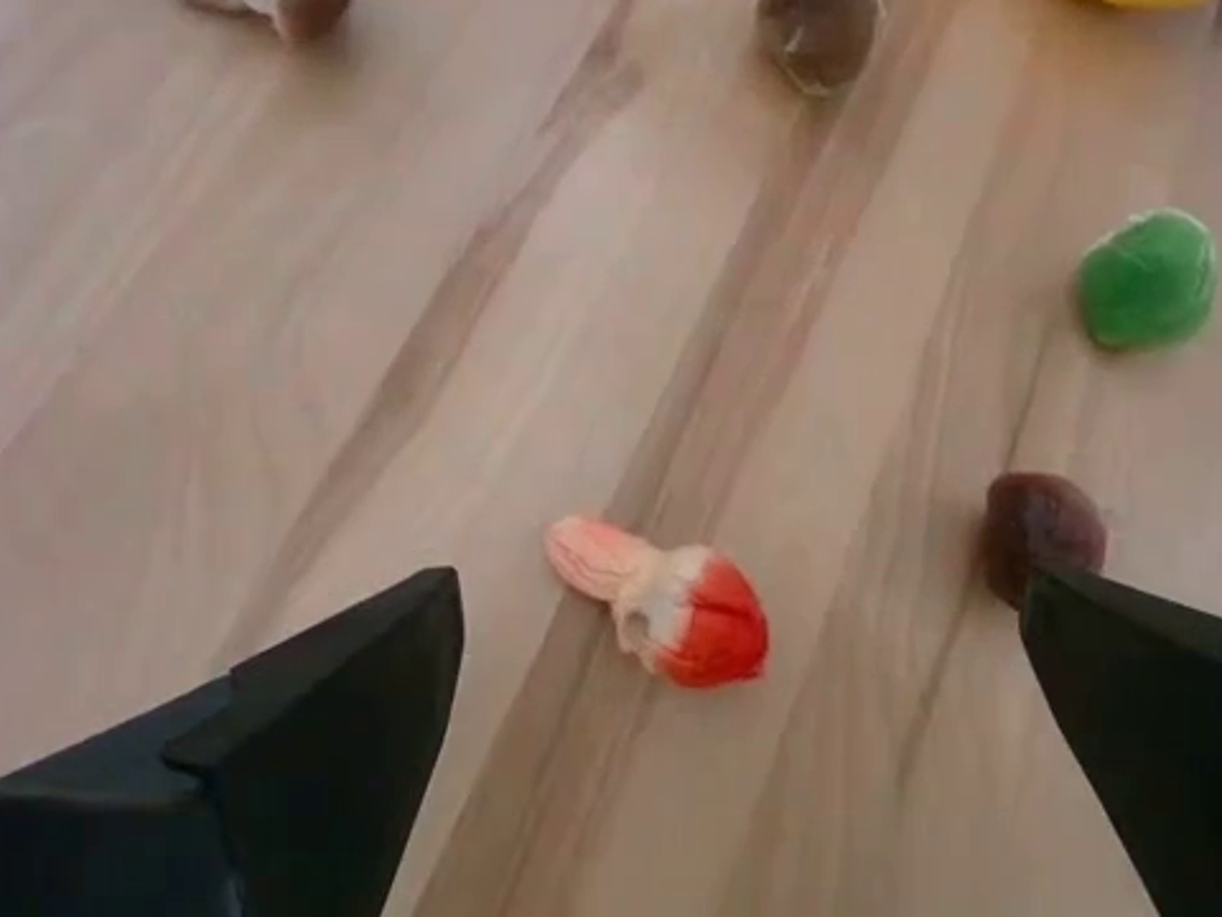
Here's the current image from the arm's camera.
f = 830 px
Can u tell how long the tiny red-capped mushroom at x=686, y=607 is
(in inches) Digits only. 1.4
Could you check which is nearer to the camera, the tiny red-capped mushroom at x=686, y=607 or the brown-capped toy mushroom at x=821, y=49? tiny red-capped mushroom
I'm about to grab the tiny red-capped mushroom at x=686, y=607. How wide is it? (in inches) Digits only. 0.7
